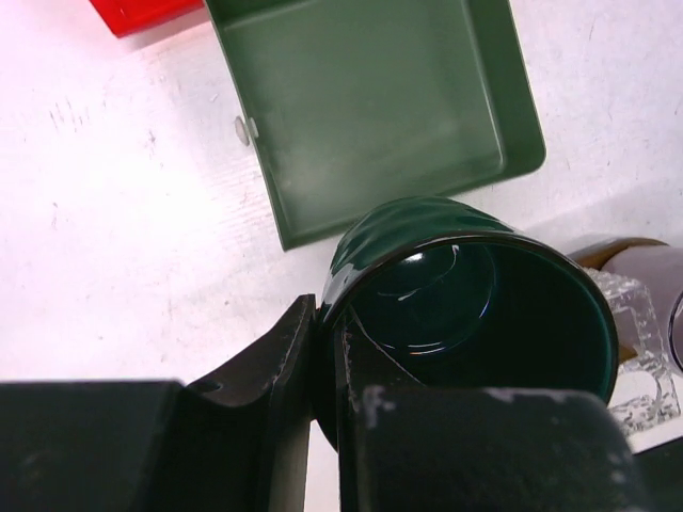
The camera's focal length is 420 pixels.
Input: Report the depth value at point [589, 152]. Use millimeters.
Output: approx. 354mm
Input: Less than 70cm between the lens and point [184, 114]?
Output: yes
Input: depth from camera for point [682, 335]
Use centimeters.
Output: approx. 25.6cm
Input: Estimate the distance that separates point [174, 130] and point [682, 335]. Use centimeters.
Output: approx. 38.4cm
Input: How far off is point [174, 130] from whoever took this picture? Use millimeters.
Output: approx. 335mm
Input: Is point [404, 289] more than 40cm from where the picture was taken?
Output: no
